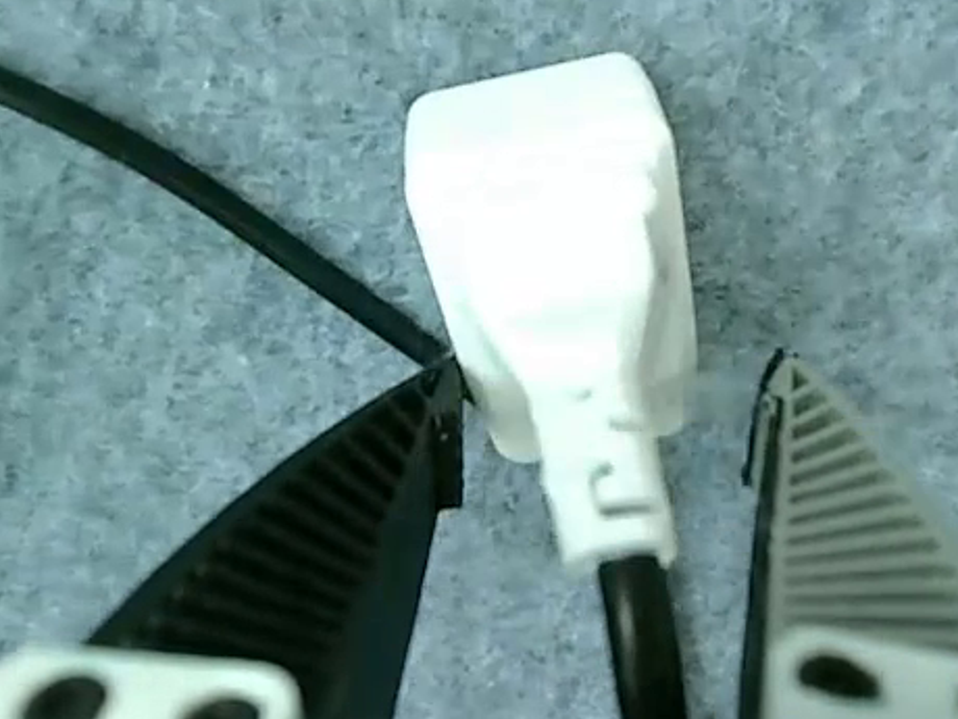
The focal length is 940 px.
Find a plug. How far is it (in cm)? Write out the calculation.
Pixel: (542, 174)
Edges: (518, 73), (624, 555)
Apparent span = sqrt((624 - 518)^2 + (555 - 73)^2) = 494 px
True span ≈ 5.7 cm
Distance = focal length * true span / apparent span = 940 * 5.7 / 494 = 10.8 cm
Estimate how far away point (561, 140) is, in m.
0.108
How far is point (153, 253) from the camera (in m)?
0.126
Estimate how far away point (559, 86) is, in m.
0.112
